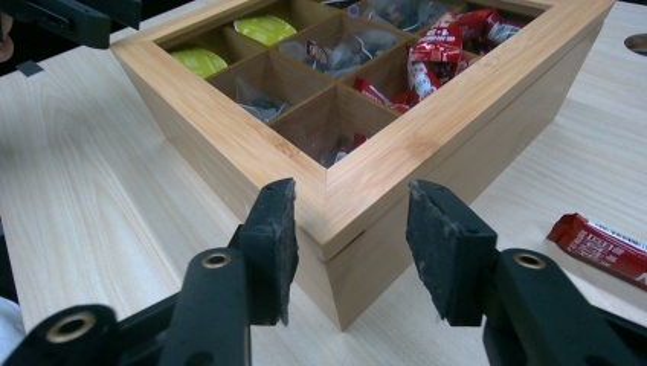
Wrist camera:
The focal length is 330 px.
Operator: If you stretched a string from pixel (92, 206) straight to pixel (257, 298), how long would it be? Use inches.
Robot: Approximately 9.6 inches
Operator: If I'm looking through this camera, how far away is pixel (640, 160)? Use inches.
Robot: Approximately 8.7 inches
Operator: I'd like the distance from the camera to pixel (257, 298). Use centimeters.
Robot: Approximately 7.0 centimeters
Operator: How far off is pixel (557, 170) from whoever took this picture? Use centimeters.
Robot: Approximately 22.3 centimeters
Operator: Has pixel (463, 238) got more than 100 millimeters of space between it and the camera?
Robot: No
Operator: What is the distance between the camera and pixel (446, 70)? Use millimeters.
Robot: Approximately 189 millimeters
